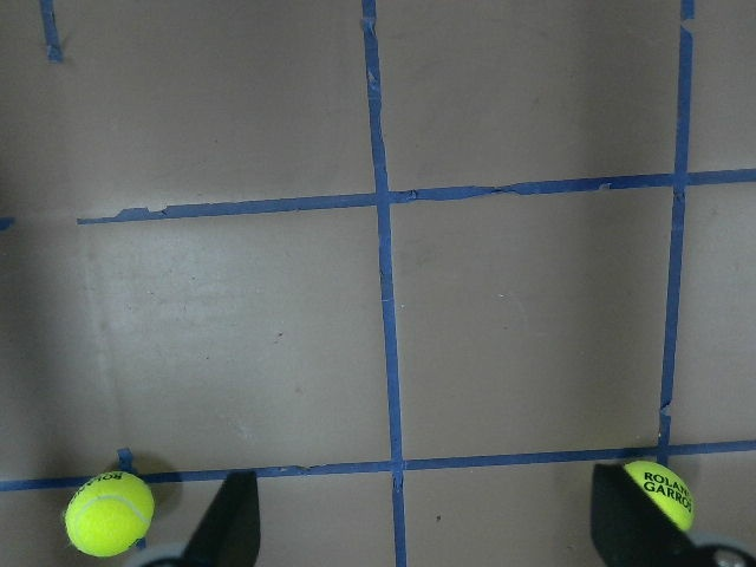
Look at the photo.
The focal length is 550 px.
Estimate the camera's range to the tennis ball at (109, 513). I need it in m. Answer in a sentence. -> The z-distance from the camera to the tennis ball at (109, 513) is 0.439 metres.
Which horizontal and vertical shift centers the end effector on the tennis ball at (109, 513) (m)? Answer in a sentence. -> In the plane normal to the approach direction, the tool must move to align with the tennis ball at (109, 513) by 0.232 metres to the left and 0.153 metres down.
